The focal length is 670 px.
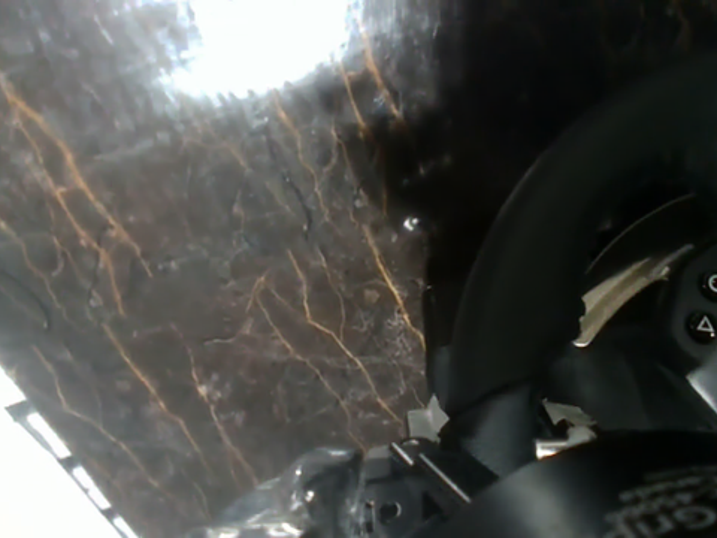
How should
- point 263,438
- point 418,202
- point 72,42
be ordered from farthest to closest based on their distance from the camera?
point 263,438
point 418,202
point 72,42

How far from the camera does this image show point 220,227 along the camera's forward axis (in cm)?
34.0

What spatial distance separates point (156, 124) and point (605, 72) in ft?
0.686

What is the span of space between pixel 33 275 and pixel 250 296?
0.108 metres

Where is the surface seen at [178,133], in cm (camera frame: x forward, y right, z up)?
(31.8, -8.4, 6.3)

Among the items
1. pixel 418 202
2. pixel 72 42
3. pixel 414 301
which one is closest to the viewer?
pixel 72 42

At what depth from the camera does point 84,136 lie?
1.040 feet

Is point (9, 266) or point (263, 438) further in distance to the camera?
point (263, 438)

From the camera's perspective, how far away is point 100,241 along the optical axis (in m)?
0.341

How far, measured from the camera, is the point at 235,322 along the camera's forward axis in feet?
1.196

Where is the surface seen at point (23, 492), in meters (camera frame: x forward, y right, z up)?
(0.416, -0.203, -0.135)

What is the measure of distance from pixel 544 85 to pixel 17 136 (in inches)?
9.60

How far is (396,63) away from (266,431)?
8.73 inches

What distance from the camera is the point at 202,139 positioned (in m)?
0.320

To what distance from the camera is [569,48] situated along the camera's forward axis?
30.7 cm

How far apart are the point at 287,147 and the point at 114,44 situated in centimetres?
8.6

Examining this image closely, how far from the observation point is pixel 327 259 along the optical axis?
0.350 metres

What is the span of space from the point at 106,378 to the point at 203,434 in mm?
64

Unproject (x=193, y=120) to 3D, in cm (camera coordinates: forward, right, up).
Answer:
(31.6, -7.6, 6.9)

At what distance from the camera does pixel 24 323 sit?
0.361 m

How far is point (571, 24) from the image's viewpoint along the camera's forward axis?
0.302m

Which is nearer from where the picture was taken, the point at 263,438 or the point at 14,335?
the point at 14,335
